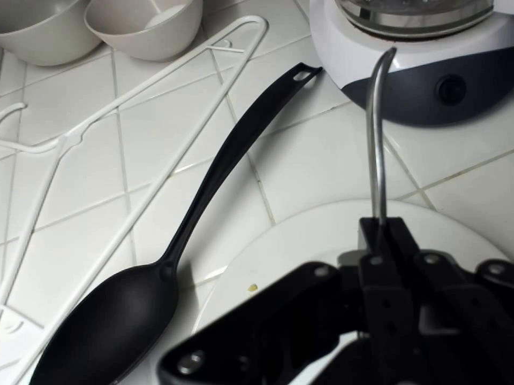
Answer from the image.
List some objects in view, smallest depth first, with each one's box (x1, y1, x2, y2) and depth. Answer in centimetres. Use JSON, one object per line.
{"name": "black plastic spoon", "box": [30, 63, 322, 385], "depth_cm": 26.2}
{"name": "white plate", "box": [194, 200, 507, 384], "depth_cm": 27.3}
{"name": "gray bowl", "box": [84, 0, 203, 61], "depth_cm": 38.1}

